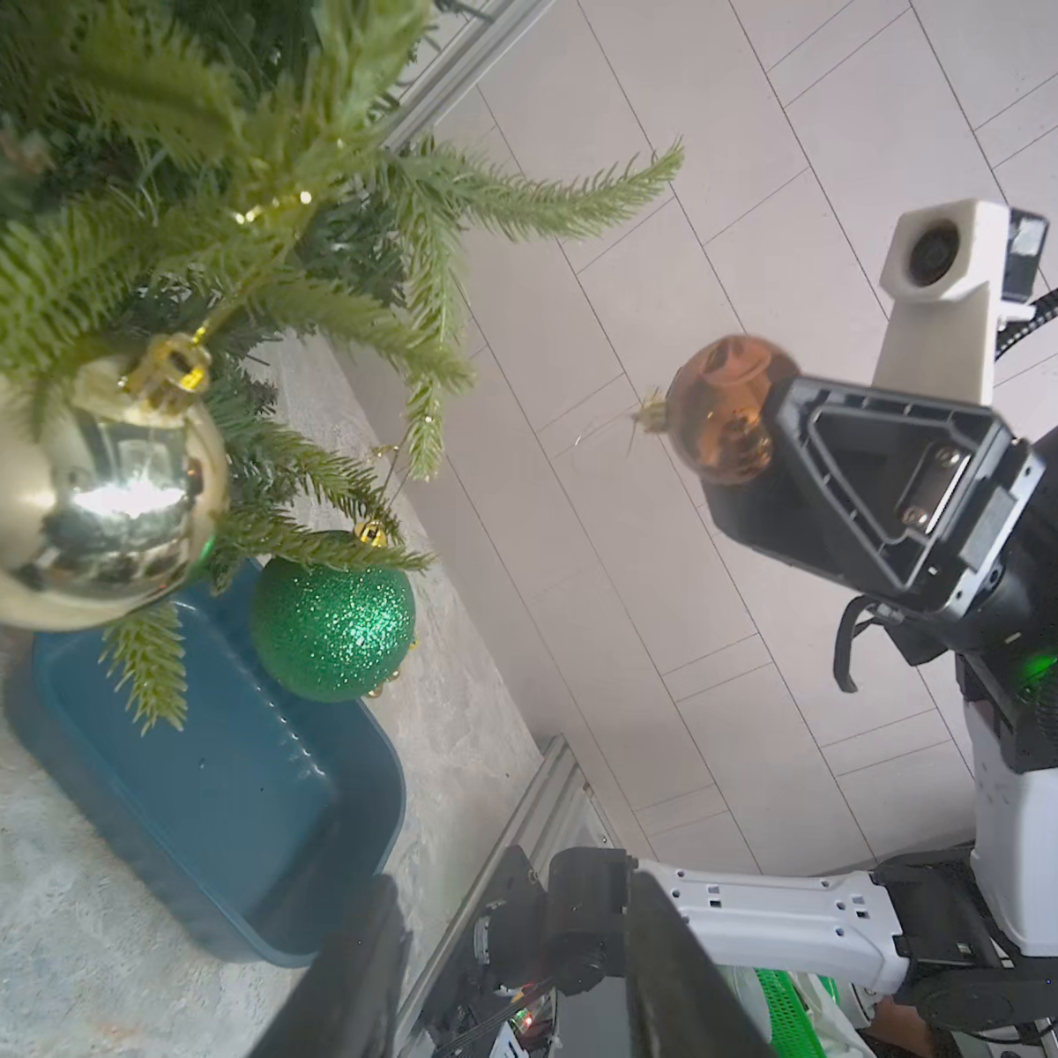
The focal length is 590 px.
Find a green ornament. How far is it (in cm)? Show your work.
Pixel: (331, 622)
Opposite edges: (252, 625), (413, 641)
Size in pixels = sqrt((413 - 252)**2 + (641 - 625)**2) = 162 px
Actual size ~ 5.2 cm
Depth = focal length * actual size / size in pixels = 590 * 5.2 / 162 = 18.9 cm
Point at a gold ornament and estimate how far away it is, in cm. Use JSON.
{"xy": [55, 526], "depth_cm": 9.7}
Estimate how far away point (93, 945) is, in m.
0.306
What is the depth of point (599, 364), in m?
0.701
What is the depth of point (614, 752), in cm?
80.1
